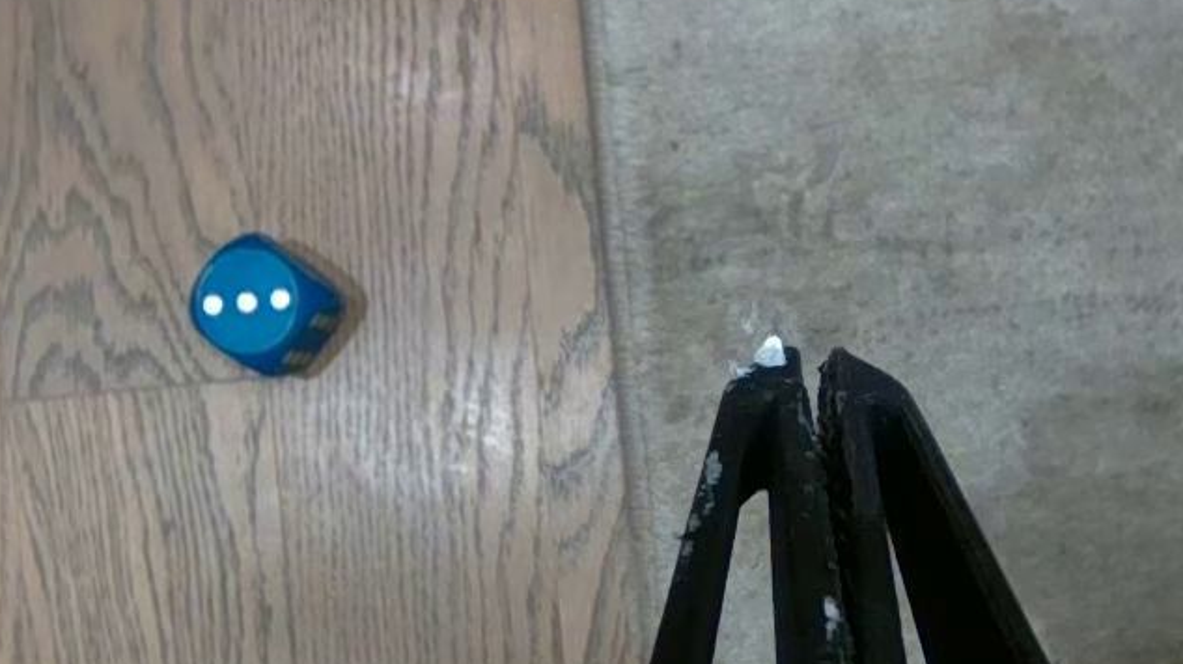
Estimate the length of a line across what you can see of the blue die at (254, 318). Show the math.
Real size ≈ 5.1 cm
Edges: (227, 354), (299, 261)
Size in the image = √((299 − 227)² + (354 − 261)²) = 118 px
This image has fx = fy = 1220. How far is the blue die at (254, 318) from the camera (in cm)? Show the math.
Distance from the camera = focal length × real size / size in the image = 1220 × 5.1 / 118 = 52.7 cm
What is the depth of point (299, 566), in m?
0.57
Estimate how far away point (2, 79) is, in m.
0.57
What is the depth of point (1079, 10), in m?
0.56
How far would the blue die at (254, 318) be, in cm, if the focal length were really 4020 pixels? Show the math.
Distance from the camera = focal length × real size / size in the image = 4020 × 5.1 / 118 = 173.7 cm
